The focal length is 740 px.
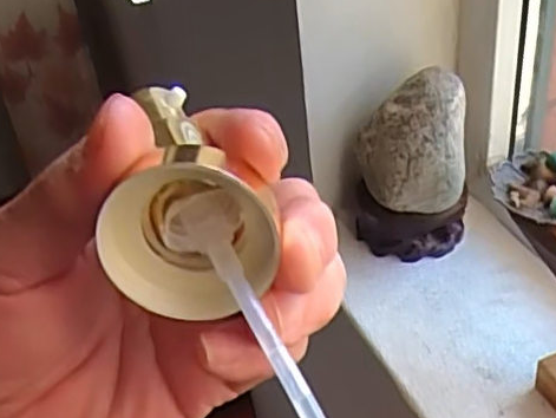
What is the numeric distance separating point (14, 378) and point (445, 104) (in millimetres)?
405

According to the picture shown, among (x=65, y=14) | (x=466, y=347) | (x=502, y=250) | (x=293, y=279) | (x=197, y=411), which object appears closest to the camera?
(x=293, y=279)

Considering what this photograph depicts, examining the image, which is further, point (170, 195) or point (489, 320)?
point (489, 320)

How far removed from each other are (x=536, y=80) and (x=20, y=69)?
1.078 metres

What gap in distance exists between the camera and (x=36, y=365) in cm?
19.1

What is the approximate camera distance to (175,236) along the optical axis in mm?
169

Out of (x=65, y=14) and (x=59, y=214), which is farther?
(x=65, y=14)

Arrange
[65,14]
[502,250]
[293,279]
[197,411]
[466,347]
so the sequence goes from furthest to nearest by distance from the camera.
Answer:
1. [65,14]
2. [502,250]
3. [466,347]
4. [197,411]
5. [293,279]

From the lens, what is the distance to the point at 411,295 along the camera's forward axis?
0.560 meters

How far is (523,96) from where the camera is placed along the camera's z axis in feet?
1.977

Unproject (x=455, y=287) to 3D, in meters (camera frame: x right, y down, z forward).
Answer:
(0.136, 0.060, 0.562)

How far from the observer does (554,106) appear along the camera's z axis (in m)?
0.658

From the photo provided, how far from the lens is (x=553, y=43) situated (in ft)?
1.993

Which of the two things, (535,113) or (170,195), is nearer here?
(170,195)

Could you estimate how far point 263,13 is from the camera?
0.913 m

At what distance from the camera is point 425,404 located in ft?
1.571

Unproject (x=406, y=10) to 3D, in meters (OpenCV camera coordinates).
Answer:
(0.089, -0.137, 0.514)

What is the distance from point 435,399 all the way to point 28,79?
1173 mm

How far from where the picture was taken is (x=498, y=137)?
61.5 centimetres

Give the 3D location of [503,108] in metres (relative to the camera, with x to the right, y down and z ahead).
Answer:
(0.186, -0.083, 0.606)

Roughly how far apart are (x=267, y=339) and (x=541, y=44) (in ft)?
1.676

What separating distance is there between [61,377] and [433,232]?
1.395 feet

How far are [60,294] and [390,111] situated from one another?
1.316ft
